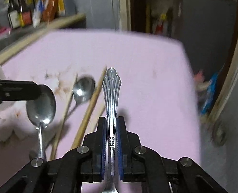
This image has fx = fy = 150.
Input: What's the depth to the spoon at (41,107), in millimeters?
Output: 149 mm
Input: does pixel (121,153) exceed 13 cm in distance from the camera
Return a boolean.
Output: False
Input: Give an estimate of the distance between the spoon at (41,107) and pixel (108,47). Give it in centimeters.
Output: 25.4 cm
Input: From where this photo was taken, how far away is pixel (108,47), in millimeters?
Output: 355 mm
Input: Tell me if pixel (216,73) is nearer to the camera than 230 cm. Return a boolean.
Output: True
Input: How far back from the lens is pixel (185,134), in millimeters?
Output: 166 mm
